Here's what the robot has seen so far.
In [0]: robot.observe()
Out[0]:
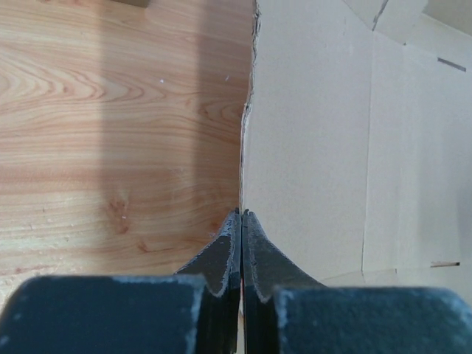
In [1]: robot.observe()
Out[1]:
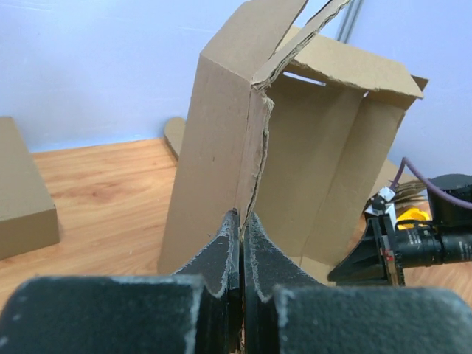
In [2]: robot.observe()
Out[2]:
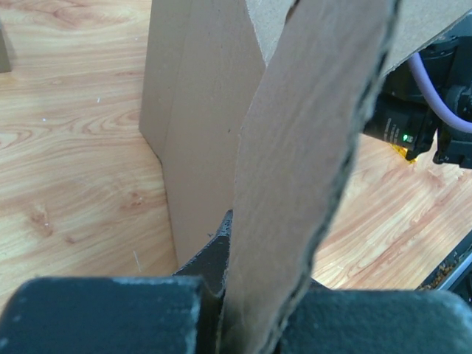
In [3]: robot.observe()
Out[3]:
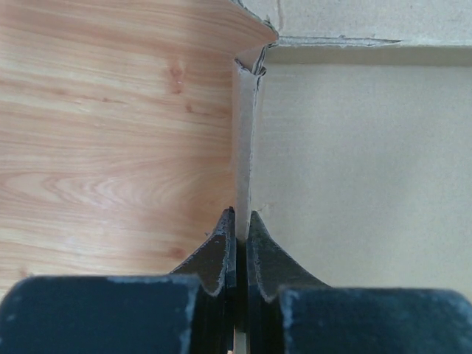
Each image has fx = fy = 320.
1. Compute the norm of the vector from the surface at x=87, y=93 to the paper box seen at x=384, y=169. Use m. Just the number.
0.259
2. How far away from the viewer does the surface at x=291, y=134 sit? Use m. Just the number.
0.154
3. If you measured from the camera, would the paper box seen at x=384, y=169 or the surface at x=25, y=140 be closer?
paper box seen at x=384, y=169
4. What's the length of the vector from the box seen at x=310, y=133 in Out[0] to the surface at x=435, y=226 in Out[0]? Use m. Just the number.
0.214
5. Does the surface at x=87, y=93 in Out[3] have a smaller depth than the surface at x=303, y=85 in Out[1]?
yep
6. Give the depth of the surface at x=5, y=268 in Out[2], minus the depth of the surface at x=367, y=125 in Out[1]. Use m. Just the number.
-0.111
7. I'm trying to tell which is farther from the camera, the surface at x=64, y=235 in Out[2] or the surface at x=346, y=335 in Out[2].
surface at x=64, y=235 in Out[2]
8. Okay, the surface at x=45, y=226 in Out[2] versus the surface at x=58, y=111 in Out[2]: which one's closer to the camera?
surface at x=45, y=226 in Out[2]
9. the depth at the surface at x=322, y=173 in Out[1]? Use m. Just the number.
0.420
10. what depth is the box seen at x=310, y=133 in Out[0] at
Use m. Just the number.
0.307
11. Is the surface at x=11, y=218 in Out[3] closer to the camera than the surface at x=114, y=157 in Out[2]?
yep
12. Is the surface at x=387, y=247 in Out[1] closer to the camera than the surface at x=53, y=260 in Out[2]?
nope
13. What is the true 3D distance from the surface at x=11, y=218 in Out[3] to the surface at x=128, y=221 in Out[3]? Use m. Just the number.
0.095
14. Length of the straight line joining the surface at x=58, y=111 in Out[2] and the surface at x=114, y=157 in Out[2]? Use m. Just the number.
0.080
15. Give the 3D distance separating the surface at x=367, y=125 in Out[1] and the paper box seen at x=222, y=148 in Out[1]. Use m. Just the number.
0.266
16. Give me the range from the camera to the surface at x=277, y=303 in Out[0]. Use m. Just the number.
0.035
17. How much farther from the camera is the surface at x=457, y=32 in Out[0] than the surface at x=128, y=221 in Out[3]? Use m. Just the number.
0.115
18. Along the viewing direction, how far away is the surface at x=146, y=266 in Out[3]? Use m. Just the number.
0.301
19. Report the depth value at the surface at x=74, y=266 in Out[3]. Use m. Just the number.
0.287
